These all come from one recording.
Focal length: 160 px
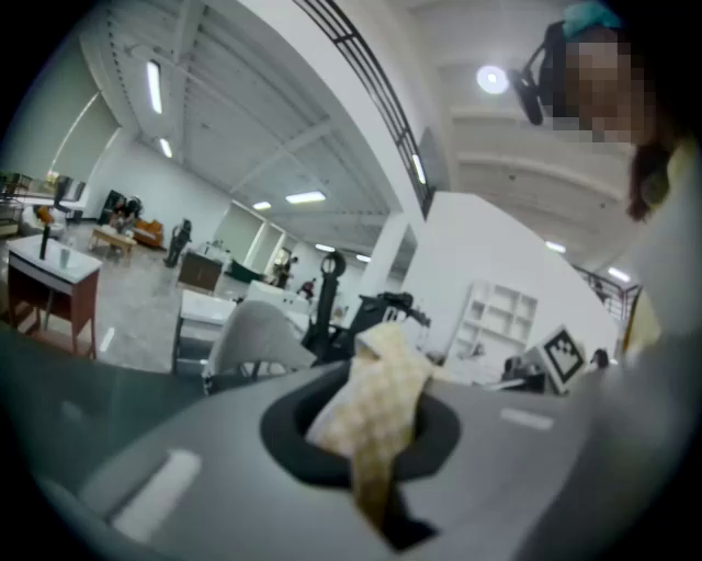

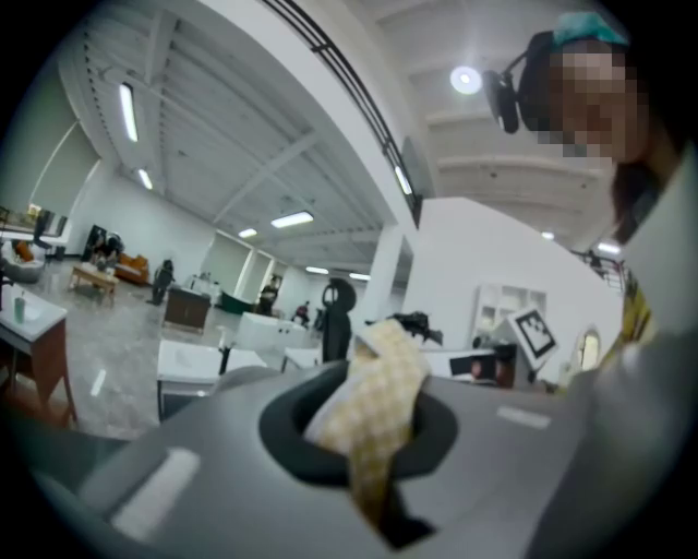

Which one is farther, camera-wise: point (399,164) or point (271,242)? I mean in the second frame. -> point (271,242)
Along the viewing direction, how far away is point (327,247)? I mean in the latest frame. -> 4.51 metres
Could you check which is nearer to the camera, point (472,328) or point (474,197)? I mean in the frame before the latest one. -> point (472,328)
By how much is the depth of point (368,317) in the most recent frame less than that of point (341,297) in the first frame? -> 4.19 metres
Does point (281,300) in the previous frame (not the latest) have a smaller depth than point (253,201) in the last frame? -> no
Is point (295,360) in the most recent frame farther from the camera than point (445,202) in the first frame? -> no
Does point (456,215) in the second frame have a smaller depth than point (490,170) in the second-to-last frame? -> yes
